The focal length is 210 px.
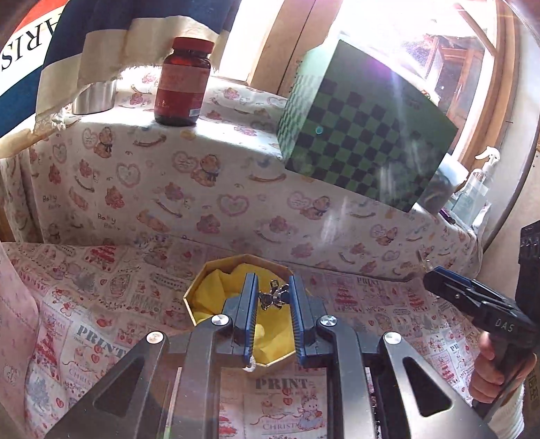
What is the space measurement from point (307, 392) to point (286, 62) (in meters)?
0.44

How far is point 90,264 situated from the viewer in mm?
199

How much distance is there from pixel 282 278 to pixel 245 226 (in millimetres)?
78

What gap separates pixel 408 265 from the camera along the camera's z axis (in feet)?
1.12

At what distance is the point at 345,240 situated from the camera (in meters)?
0.29

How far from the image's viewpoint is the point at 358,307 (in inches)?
10.89

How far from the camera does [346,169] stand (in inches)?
7.81

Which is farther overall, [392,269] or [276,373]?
[392,269]

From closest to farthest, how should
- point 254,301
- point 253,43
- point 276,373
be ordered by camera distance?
point 254,301, point 276,373, point 253,43

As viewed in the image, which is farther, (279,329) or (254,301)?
(279,329)

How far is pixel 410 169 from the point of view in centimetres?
19.7

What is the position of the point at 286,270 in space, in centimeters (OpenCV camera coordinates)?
(1.9, 5.7, 23.2)

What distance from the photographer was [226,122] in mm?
265

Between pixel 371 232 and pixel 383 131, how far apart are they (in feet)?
0.51

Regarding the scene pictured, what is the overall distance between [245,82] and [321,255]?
30.4cm

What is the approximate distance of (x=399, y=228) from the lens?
0.930 ft

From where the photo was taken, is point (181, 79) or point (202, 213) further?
point (202, 213)

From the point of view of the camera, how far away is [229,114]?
277mm

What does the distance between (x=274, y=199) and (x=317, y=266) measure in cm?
14.1

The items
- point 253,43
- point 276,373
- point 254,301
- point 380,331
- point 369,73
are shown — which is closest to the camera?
point 254,301

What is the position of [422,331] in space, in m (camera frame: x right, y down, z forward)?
(0.258, 0.188, 0.257)

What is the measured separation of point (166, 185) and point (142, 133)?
6.6 centimetres

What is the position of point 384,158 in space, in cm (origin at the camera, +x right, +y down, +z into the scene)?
(11.6, -6.3, 18.9)
